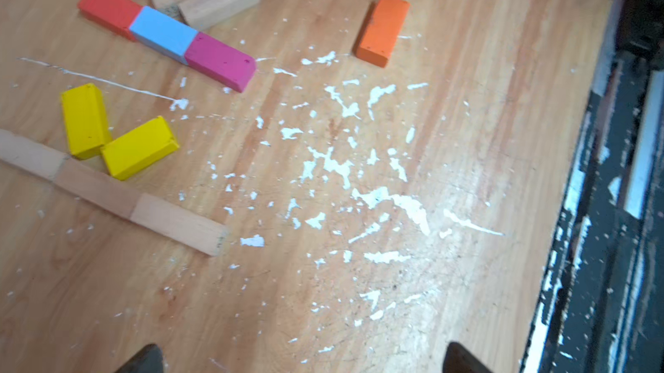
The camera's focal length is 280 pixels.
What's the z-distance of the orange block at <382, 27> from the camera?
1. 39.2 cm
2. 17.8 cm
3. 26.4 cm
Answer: 3. 26.4 cm
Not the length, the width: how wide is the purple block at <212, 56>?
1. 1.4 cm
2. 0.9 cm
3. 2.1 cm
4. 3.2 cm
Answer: 4. 3.2 cm
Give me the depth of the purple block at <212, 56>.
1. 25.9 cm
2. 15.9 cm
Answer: 1. 25.9 cm
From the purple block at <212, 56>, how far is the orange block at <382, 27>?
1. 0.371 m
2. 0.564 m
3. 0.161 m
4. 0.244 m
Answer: 3. 0.161 m
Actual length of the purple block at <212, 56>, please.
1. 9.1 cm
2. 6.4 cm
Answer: 2. 6.4 cm
